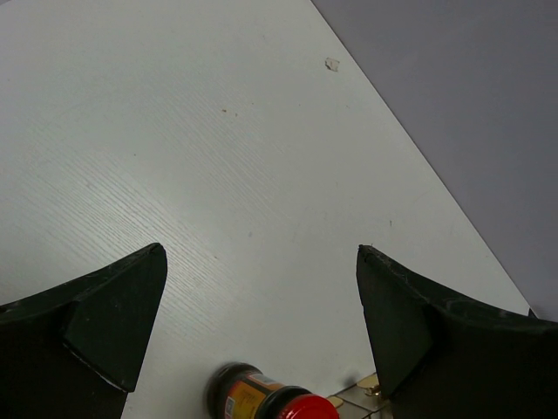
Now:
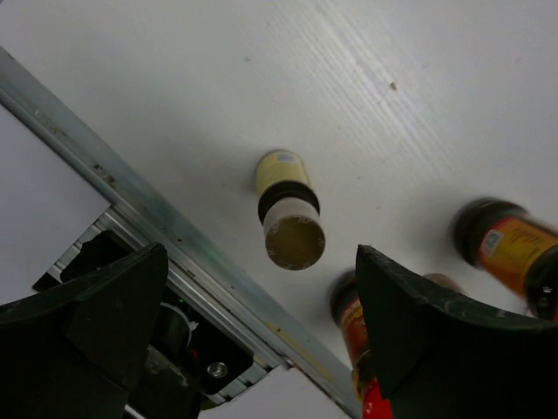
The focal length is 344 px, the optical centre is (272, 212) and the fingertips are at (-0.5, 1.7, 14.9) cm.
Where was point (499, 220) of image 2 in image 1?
[233, 385]
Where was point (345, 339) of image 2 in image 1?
out of view
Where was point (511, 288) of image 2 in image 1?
out of view
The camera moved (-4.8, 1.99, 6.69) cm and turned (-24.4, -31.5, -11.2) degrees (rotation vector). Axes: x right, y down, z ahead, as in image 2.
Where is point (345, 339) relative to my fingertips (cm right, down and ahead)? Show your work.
Match in image 1: out of view, so can't triangulate
Estimated depth: about 27.5 cm
Right of the camera = (x - centre x) * depth / focal length = (345 - 272) * 27.5 / 344 = 5.8 cm
Down from the camera = (y - centre y) * depth / focal length = (339 - 212) * 27.5 / 344 = 10.2 cm
Offset = (right, down, depth) - fingertips = (5.8, 10.2, 27.5) - (-0.5, 1.7, 14.9) = (6.3, 8.5, 12.6) cm
Is that point where the fingertips would close? no
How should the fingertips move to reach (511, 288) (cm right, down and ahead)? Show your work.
Match in image 1: out of view, so can't triangulate
Estimated depth: about 24.4 cm
Right of the camera: about 17.2 cm
Down from the camera: about 5.5 cm
Offset = (right, down, depth) - fingertips = (17.2, 5.5, 24.4) - (-0.5, 1.7, 14.9) = (17.7, 3.8, 9.5) cm
Is that point where the fingertips would close? no
